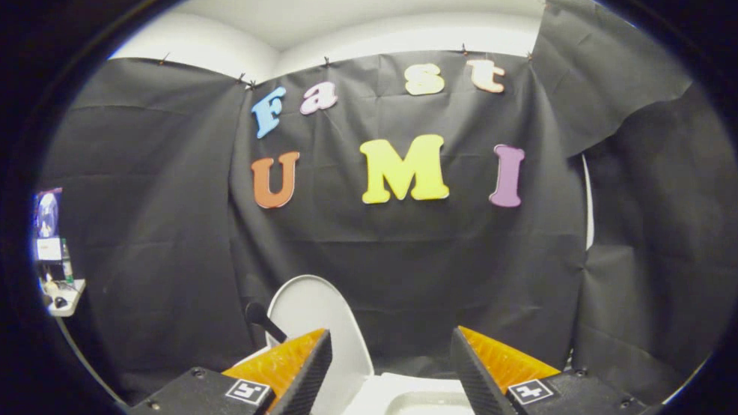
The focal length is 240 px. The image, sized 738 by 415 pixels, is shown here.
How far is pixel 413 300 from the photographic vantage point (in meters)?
1.077

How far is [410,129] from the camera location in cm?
108.3

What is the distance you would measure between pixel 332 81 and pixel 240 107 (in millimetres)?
858

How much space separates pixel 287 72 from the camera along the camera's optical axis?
138.2 centimetres

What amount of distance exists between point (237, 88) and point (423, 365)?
2.580 metres

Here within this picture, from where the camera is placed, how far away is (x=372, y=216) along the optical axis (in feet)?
3.818

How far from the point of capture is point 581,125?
1.837 feet

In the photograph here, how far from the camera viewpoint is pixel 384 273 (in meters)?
1.134

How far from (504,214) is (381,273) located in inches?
26.12

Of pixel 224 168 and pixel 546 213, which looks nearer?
pixel 546 213

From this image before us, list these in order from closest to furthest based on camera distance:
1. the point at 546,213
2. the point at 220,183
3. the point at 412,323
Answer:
the point at 546,213, the point at 412,323, the point at 220,183

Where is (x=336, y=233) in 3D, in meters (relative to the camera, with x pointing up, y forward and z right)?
(-0.150, 1.234, -0.169)

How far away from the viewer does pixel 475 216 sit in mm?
992

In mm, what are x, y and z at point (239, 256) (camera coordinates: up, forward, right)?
(-336, 1391, -865)

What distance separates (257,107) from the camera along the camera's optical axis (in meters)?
1.433

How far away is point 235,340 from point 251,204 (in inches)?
39.74
